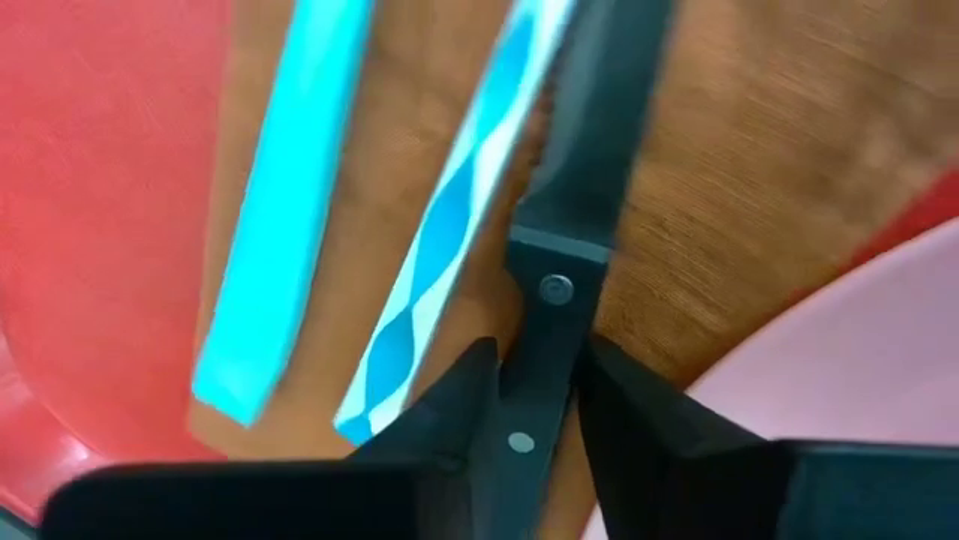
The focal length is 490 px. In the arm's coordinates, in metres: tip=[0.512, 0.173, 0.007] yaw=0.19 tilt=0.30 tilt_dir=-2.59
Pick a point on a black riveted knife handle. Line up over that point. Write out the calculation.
Black riveted knife handle: at (577, 195)
Going straight down, the gripper lands at: (536, 353)
Offset right in the image: about 0.006 m
Offset up in the image: about 0.038 m
Image right, in the arm's axes = (cos(yaw), sin(yaw)) = (cos(0.19), sin(0.19)) = (0.982, 0.189)
Image up, in the arm's axes = (-sin(yaw), cos(yaw)) = (-0.189, 0.982)
Move = offset right * image right + offset up * image up = 0.006 * (0.982, 0.189) + 0.038 * (-0.189, 0.982) = (-0.001, 0.038) m
Target = tip + move = (0.512, 0.173) + (-0.001, 0.038) = (0.511, 0.211) m
Distance to move = sqrt((-0.001)^2 + 0.038^2) = 0.038 m
Lined up before the move (within 0.02 m)? 0.038 >= 0.02, so no
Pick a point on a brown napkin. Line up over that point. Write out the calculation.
Brown napkin: at (705, 225)
Going straight down, the gripper lands at: (536, 353)
Offset right in the image: about 0.027 m
Offset up in the image: about 0.036 m
Image right, in the arm's axes = (cos(yaw), sin(yaw)) = (cos(0.19), sin(0.19)) = (0.982, 0.189)
Image up, in the arm's axes = (-sin(yaw), cos(yaw)) = (-0.189, 0.982)
Move = offset right * image right + offset up * image up = 0.027 * (0.982, 0.189) + 0.036 * (-0.189, 0.982) = (0.020, 0.040) m
Target = tip + move = (0.512, 0.173) + (0.020, 0.040) = (0.532, 0.213) m
Distance to move = sqrt(0.020^2 + 0.040^2) = 0.045 m
Lined up before the move (within 0.02 m)? 0.045 >= 0.02, so no
